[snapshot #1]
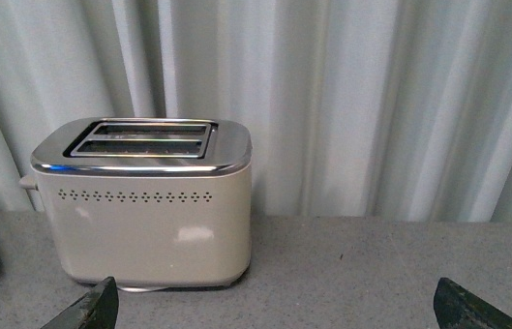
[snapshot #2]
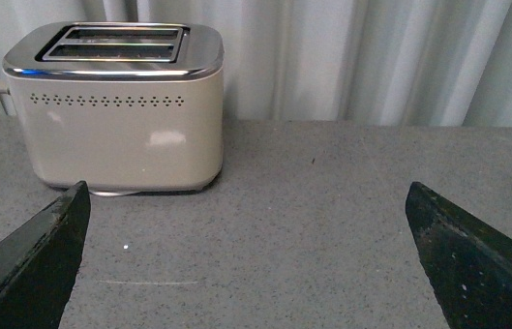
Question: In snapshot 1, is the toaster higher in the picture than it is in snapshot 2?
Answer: No

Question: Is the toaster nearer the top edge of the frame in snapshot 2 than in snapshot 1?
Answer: Yes

